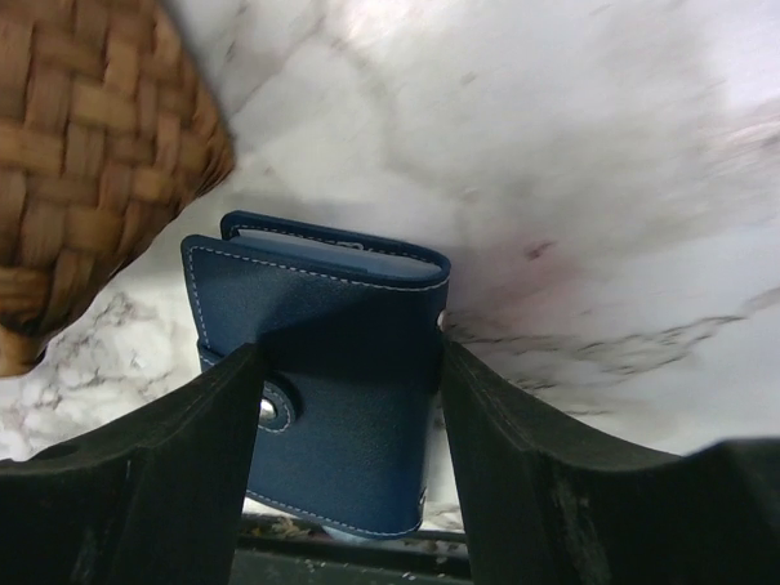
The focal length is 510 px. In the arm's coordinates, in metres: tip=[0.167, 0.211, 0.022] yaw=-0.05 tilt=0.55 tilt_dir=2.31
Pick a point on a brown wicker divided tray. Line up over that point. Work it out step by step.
Brown wicker divided tray: at (90, 134)
Where the gripper would land: (350, 355)
Gap right in the picture ≈ -0.038 m
Gap up in the picture ≈ 0.067 m
Picture right, in the arm's axes = (cos(yaw), sin(yaw)) = (cos(-0.05), sin(-0.05)) = (0.999, -0.050)
Picture up, in the arm's axes = (-sin(yaw), cos(yaw)) = (0.050, 0.999)
Move = gap right × picture right + gap up × picture up = -0.038 × (0.999, -0.050) + 0.067 × (0.050, 0.999) = (-0.035, 0.069) m
Goal = tip + move = (0.167, 0.211) + (-0.035, 0.069) = (0.132, 0.280) m
Length of the move = √((-0.035)² + 0.069²) = 0.077 m
Lined up before moving (within 0.02 m)? 0.077 ≥ 0.02, so no
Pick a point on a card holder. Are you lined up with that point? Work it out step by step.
Card holder: at (343, 306)
Where the gripper would land: (350, 355)
Gap right in the picture ≈ 0.002 m
Gap up in the picture ≈ 0.020 m
Picture right, in the arm's axes = (cos(yaw), sin(yaw)) = (cos(-0.05), sin(-0.05)) = (0.999, -0.050)
Picture up, in the arm's axes = (-sin(yaw), cos(yaw)) = (0.050, 0.999)
Move = gap right × picture right + gap up × picture up = 0.002 × (0.999, -0.050) + 0.020 × (0.050, 0.999) = (0.003, 0.020) m
Goal = tip + move = (0.167, 0.211) + (0.003, 0.020) = (0.170, 0.231) m
Length of the move = √(0.003² + 0.020²) = 0.02022 m
Lined up (within 0.02 m)? 0.02022 ≥ 0.02, so no
